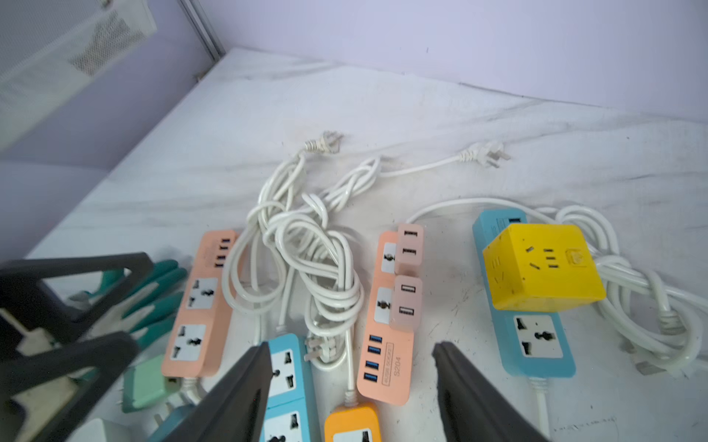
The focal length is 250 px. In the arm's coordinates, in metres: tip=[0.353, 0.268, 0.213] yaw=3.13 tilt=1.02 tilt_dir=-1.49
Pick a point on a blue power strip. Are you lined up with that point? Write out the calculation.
Blue power strip: at (520, 364)
Where the gripper would land, going straight down: (376, 370)
Gap right in the picture ≈ 0.129 m
Gap up in the picture ≈ 0.006 m
Picture right, in the arm's axes = (cos(yaw), sin(yaw)) = (cos(3.13), sin(3.13)) = (-1.000, 0.012)
Picture up, in the arm's axes = (-sin(yaw), cos(yaw)) = (-0.012, -1.000)
Move = gap right × picture right + gap up × picture up = 0.129 × (-1.000, 0.012) + 0.006 × (-0.012, -1.000) = (-0.129, -0.004) m
Goal = tip + move = (0.353, 0.268) + (-0.129, -0.004) = (0.224, 0.264) m
Length of the move = √((-0.129)² + (-0.004)²) = 0.129 m
Lined up (within 0.02 m)? 0.129 ≥ 0.02, so no
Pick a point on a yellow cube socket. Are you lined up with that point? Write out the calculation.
Yellow cube socket: at (542, 272)
Where the gripper would land, going straight down: (376, 370)
Gap right in the picture ≈ 0.139 m
Gap up in the picture ≈ 0.065 m
Picture right, in the arm's axes = (cos(yaw), sin(yaw)) = (cos(3.13), sin(3.13)) = (-1.000, 0.012)
Picture up, in the arm's axes = (-sin(yaw), cos(yaw)) = (-0.012, -1.000)
Move = gap right × picture right + gap up × picture up = 0.139 × (-1.000, 0.012) + 0.065 × (-0.012, -1.000) = (-0.140, -0.063) m
Goal = tip + move = (0.353, 0.268) + (-0.140, -0.063) = (0.213, 0.205) m
Length of the move = √((-0.140)² + (-0.063)²) = 0.154 m
Lined up (within 0.02 m)? 0.154 ≥ 0.02, so no
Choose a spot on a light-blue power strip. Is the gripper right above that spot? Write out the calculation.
Light-blue power strip: at (291, 421)
Where the gripper would land, going straight down: (376, 370)
Gap right in the picture ≈ -0.080 m
Gap up in the picture ≈ -0.038 m
Picture right, in the arm's axes = (cos(yaw), sin(yaw)) = (cos(3.13), sin(3.13)) = (-1.000, 0.012)
Picture up, in the arm's axes = (-sin(yaw), cos(yaw)) = (-0.012, -1.000)
Move = gap right × picture right + gap up × picture up = -0.080 × (-1.000, 0.012) + (-0.038) × (-0.012, -1.000) = (0.080, 0.037) m
Goal = tip + move = (0.353, 0.268) + (0.080, 0.037) = (0.433, 0.305) m
Length of the move = √(0.080² + 0.037²) = 0.088 m
Lined up (within 0.02 m)? 0.088 ≥ 0.02, so no
